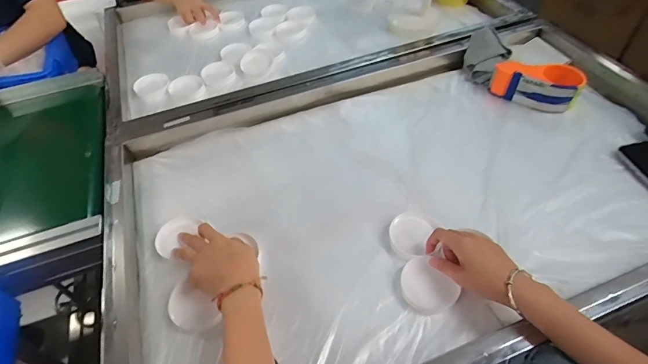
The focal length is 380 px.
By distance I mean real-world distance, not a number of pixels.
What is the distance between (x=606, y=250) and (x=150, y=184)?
73.7cm

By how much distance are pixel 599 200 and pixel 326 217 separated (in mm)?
433

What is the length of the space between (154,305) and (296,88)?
1.631ft

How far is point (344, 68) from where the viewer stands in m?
0.828

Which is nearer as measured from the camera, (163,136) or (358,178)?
(358,178)

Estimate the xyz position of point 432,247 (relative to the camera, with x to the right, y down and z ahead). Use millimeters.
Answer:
(153, 93, 544)

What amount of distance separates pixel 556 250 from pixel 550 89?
0.336 m

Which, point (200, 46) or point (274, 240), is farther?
point (200, 46)

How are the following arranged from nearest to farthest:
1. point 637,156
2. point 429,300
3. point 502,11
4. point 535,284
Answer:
point 535,284 → point 429,300 → point 637,156 → point 502,11

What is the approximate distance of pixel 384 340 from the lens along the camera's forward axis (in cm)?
48.9

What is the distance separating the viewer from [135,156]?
75.7 cm

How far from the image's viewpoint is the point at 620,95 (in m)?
0.762

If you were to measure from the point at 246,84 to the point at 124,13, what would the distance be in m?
0.566

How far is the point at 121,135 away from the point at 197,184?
0.189 metres

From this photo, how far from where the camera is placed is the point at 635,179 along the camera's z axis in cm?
63.8

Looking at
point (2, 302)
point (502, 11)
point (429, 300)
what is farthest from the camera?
point (502, 11)

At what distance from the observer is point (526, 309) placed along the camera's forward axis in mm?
440

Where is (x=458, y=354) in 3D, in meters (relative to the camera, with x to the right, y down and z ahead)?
(0.157, 0.200, 0.445)

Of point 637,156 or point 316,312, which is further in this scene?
point 637,156

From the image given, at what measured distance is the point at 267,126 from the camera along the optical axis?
783mm

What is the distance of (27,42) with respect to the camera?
2.827 feet

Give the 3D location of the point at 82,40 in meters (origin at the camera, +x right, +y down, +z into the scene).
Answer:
(-0.734, -0.428, 1.163)

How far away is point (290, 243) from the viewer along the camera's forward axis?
0.589 m
